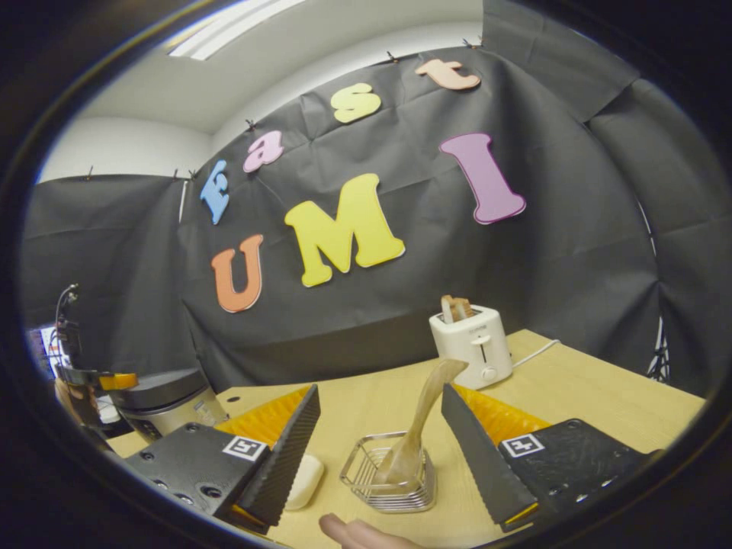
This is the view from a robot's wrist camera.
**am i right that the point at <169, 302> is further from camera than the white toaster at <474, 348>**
yes

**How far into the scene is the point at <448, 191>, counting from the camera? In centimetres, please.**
It's 63.3cm away.

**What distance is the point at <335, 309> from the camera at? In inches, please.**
About 29.4in from the camera.

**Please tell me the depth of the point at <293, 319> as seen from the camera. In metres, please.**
About 0.794m.

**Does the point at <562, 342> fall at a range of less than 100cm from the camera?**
yes

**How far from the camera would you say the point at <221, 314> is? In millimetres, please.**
Maybe 920mm.

